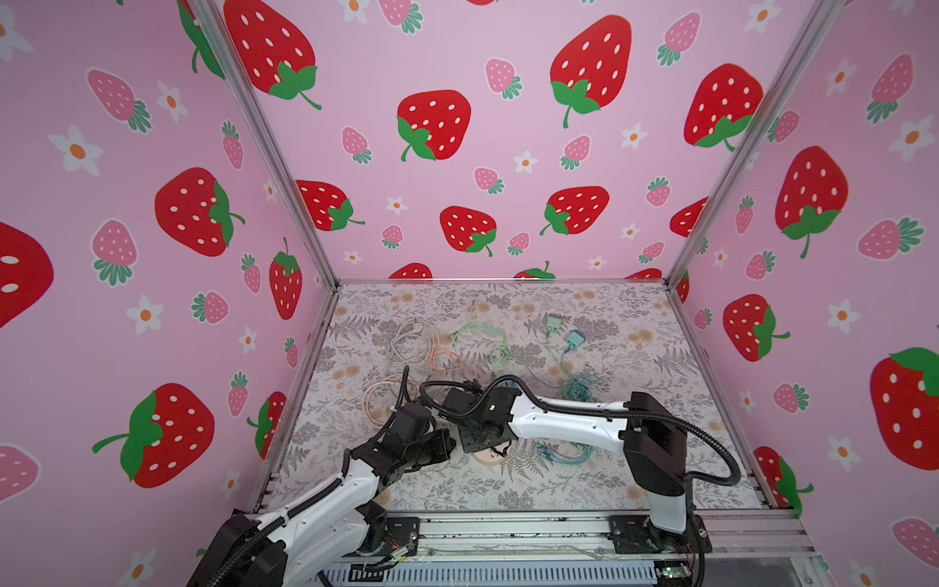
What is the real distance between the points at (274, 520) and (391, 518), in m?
0.378
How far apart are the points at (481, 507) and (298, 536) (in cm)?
44.0
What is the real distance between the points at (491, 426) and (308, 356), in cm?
75.9
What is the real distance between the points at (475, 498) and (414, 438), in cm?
24.3
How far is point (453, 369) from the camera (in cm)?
102.3
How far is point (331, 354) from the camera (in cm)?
105.4
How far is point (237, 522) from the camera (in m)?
0.442
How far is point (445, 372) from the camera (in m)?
1.017
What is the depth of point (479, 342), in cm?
108.7
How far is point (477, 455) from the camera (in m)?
0.847
